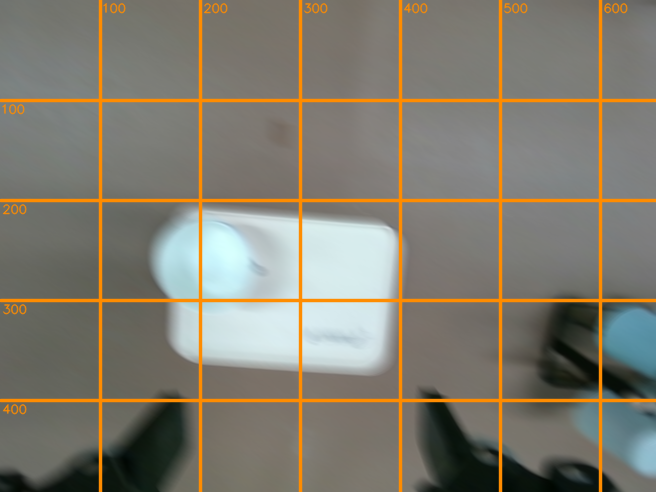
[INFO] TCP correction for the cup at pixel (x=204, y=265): left by 6.3 in / up by 0.4 in
